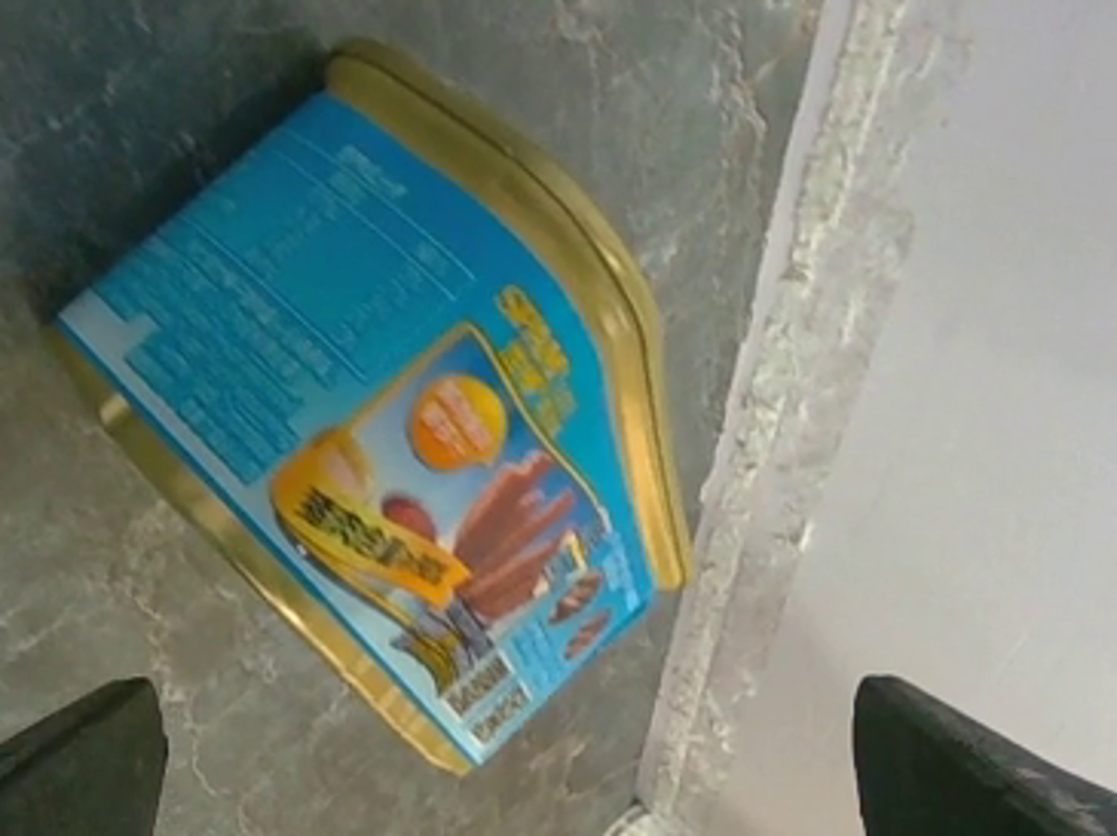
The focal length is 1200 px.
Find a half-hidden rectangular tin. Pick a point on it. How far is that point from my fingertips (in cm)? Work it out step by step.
Where the fingertips would meet: at (498, 700), depth ≈ 14.9 cm
Half-hidden rectangular tin: at (381, 362), depth ≈ 12.0 cm
Forward = object depth - fingertip depth = 12.0 - 14.9 = -2.9 cm
Right of the fingertips ≈ -1.1 cm
Down from the fingertips ≈ -3.8 cm
Straight-line distance = √(forward² + right² + down²) = √((-2.9)² + (-1.1)² + (-3.8)²) = 4.9 cm
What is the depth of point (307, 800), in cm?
27.1
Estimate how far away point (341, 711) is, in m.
0.257
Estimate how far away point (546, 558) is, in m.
0.152
